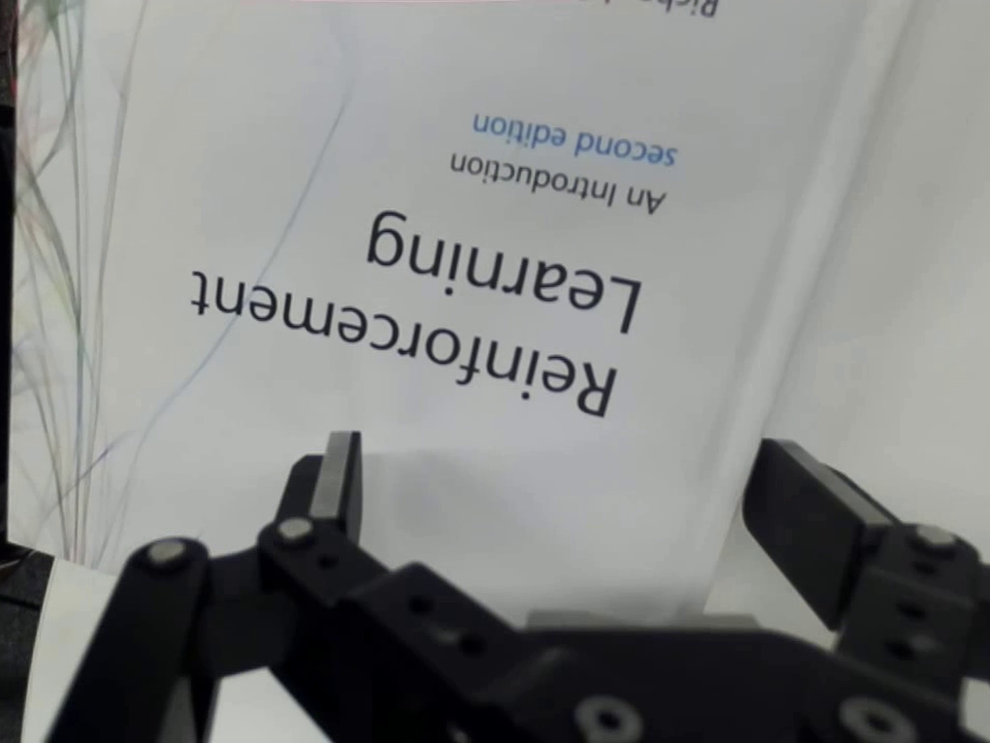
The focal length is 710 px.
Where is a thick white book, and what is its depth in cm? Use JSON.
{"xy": [437, 225], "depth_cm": 16.2}
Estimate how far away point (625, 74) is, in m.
0.14
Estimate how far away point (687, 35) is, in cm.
13.9
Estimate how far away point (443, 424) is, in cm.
17.4
